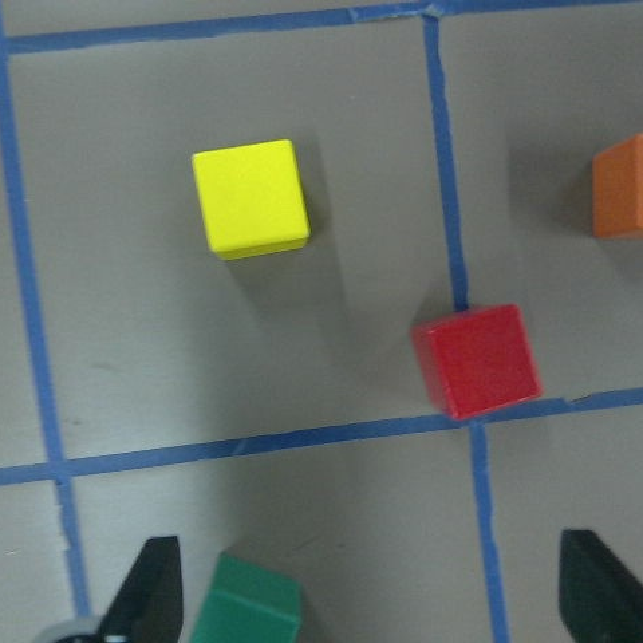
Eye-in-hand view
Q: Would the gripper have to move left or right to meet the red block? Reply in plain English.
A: Horizontally, the red block is offset from the gripper to the right.
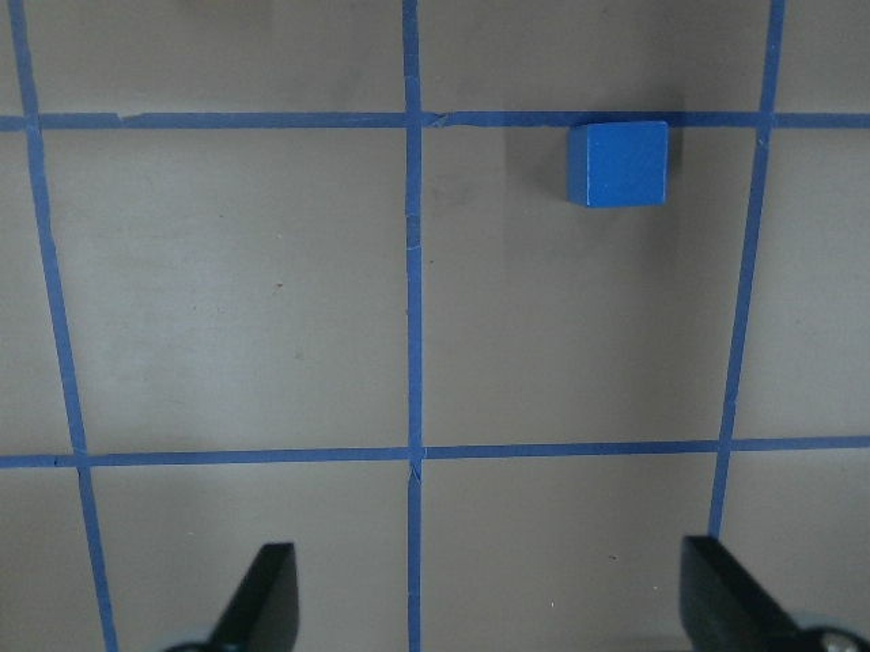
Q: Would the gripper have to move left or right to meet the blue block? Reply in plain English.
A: Horizontally, the blue block is offset from the gripper to the right.
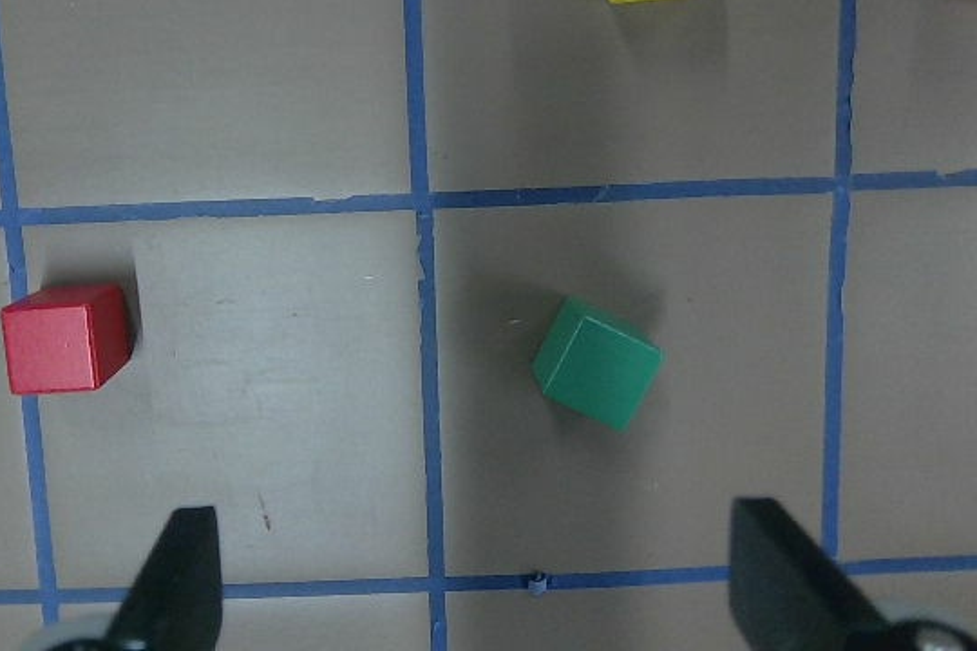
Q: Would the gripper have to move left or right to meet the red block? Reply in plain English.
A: Horizontally, the red block is offset from the gripper to the left.
